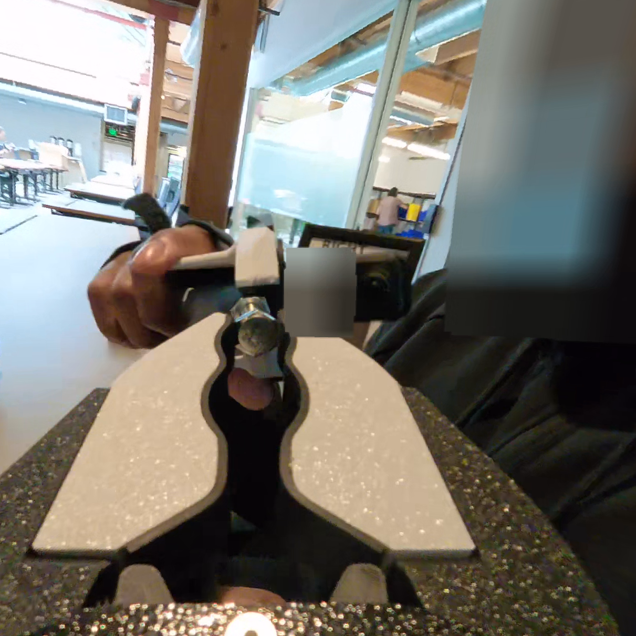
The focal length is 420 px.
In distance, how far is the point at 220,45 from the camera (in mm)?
1574

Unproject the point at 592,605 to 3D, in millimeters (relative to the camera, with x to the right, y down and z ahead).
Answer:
(37, 40, 61)

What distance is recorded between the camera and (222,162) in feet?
5.540

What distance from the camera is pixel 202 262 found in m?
0.177

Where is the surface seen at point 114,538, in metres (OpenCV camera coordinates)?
(-0.032, 0.034, 0.058)

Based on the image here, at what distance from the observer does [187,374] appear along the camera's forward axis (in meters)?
0.096

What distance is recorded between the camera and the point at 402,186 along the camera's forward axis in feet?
11.930

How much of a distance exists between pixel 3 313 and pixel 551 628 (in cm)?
95.6

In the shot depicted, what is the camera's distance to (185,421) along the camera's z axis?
3.24 inches

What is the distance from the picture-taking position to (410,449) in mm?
83

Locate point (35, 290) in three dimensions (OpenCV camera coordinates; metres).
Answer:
(-0.683, -0.063, 0.929)

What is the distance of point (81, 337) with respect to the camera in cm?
72.5

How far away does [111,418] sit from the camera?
8.0 centimetres
